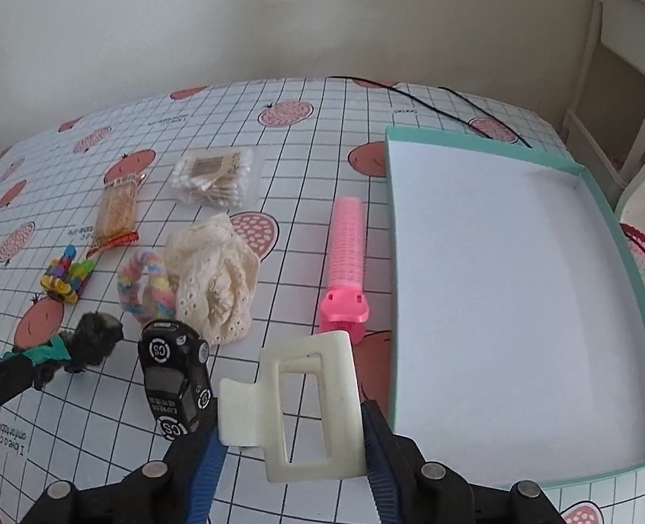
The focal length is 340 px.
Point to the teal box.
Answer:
[633,275]

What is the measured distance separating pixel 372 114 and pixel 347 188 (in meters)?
0.15

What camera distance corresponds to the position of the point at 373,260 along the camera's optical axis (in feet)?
0.80

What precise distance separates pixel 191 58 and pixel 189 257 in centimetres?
51.6

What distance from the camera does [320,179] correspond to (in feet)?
0.99

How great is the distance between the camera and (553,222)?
261mm

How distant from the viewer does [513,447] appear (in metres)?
0.15

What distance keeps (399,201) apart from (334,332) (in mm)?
188

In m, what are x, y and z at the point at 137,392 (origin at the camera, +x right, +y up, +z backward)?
(-0.122, -0.083, -0.185)

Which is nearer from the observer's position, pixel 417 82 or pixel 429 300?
pixel 429 300

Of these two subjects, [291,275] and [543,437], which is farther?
[291,275]

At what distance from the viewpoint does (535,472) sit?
5.64 inches

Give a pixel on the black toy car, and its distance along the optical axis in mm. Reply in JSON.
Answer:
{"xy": [177, 381], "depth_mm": 139}

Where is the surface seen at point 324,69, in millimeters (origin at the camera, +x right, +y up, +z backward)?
(12, 336, -512)

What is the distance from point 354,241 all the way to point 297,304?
0.06 metres

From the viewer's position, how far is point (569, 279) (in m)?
0.22

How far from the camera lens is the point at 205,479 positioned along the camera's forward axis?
72mm

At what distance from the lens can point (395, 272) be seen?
19.8 cm

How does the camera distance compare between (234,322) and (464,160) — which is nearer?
(234,322)
